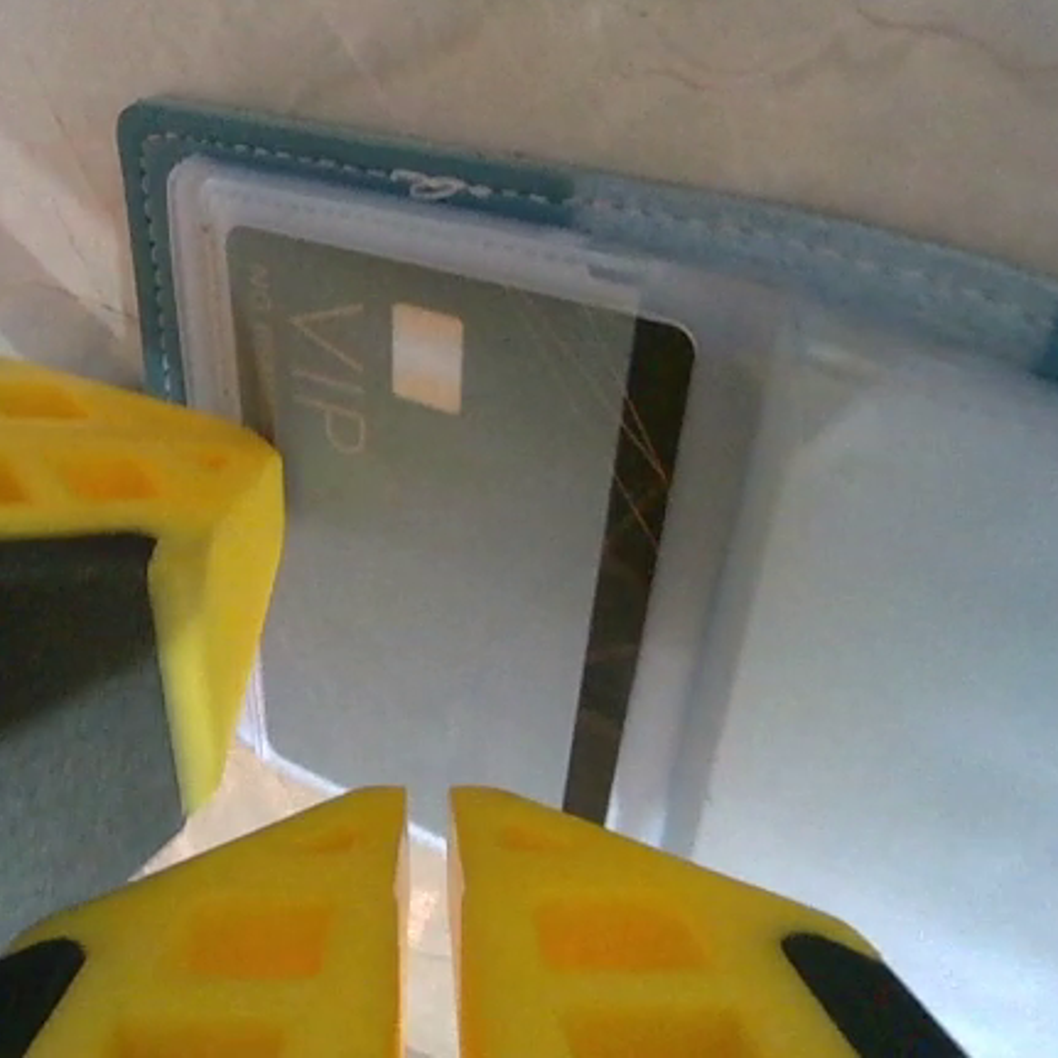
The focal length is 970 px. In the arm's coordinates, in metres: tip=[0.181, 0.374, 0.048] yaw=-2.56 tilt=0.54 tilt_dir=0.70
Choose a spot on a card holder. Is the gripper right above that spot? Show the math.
Card holder: pixel (904, 691)
Spot straight below the gripper: (546, 667)
Gap right in the picture ≈ 0.036 m
Gap up in the picture ≈ 0.012 m, after correcting for the viewing angle (in raw pixels, the point is below the landing spot)
Picture right, in the arm's axes = (cos(yaw), sin(yaw)) = (cos(-2.56), sin(-2.56)) = (-0.836, -0.549)
Picture up, in the arm's axes = (-sin(yaw), cos(yaw)) = (0.549, -0.836)
Move = gap right × picture right + gap up × picture up = 0.036 × (-0.836, -0.549) + 0.012 × (0.549, -0.836) = (-0.024, -0.030) m
Goal = tip + move = (0.181, 0.374) + (-0.024, -0.030) = (0.157, 0.344) m
Length of the move = √((-0.024)² + (-0.030)²) = 0.038 m
Lined up (within 0.02 m)? 0.038 ≥ 0.02, so no
